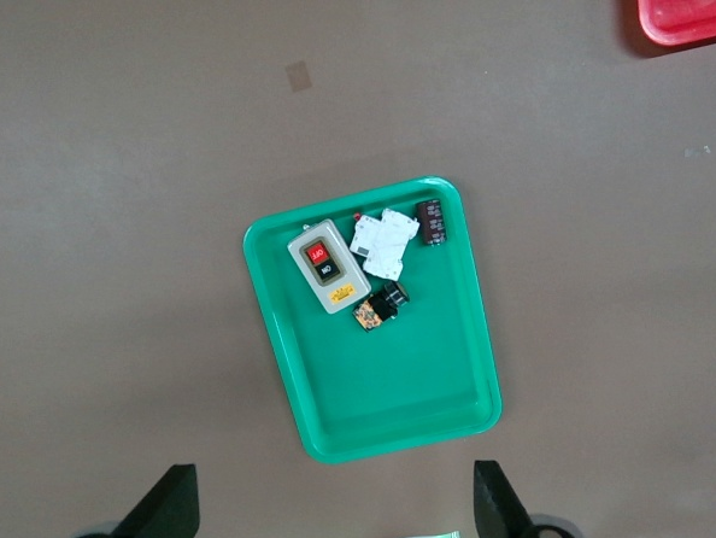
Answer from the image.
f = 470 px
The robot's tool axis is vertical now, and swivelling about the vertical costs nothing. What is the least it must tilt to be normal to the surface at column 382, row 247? 4°
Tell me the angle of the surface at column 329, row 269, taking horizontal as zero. 5°
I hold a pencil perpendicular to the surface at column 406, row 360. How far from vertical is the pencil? 0°
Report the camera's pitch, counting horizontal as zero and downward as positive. 79°
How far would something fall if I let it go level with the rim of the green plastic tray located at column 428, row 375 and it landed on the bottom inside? 24 millimeters
